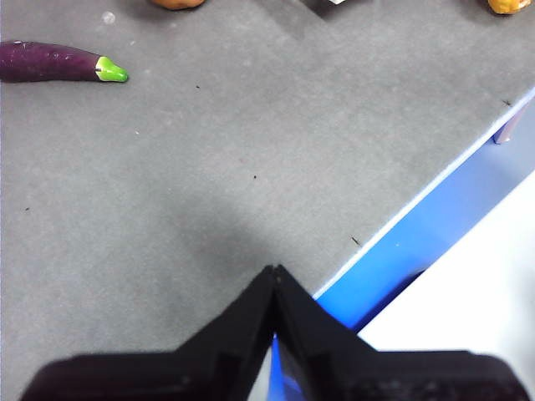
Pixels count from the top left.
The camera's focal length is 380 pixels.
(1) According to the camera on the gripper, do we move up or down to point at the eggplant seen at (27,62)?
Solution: up
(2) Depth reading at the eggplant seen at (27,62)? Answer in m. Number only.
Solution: 0.42
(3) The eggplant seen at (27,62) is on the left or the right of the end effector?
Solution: left
